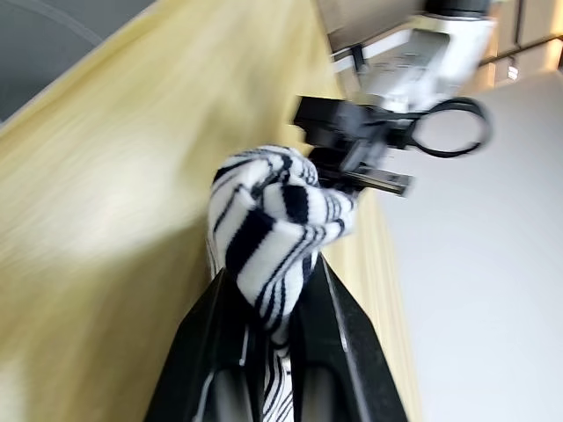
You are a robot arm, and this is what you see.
What's the depth of the surface at (9, 404) in this frame in centimetres? Digits only.
7.3

Along the viewing direction, how far away is the surface at (448, 67) in centimetres? Digits only.
23.8

The surface at (25, 246) is how far from the camera in centimetres? Digits only.
8.7

